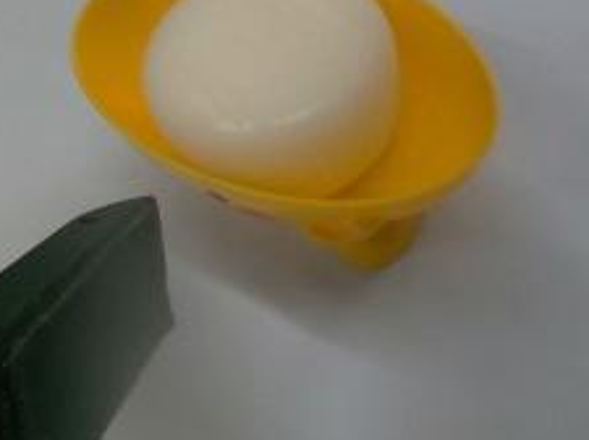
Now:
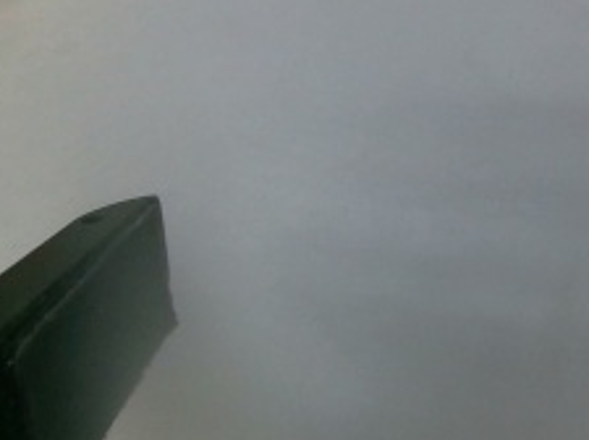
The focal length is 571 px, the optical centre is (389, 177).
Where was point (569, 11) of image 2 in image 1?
out of view
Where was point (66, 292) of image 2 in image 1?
on the gripper
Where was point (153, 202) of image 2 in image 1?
on the gripper
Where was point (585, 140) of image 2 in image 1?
out of view
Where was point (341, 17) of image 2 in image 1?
out of view
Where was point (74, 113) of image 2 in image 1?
out of view
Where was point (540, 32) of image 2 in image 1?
out of view
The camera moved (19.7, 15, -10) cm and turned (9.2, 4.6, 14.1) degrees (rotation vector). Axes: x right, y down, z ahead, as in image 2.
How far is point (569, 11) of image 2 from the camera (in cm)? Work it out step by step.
Same point in image 1: out of view, so can't triangulate
Depth ≈ 17.5 cm
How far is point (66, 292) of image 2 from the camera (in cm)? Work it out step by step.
Same point in image 1: it moves with the camera, so can't triangulate
Depth ≈ 6.7 cm
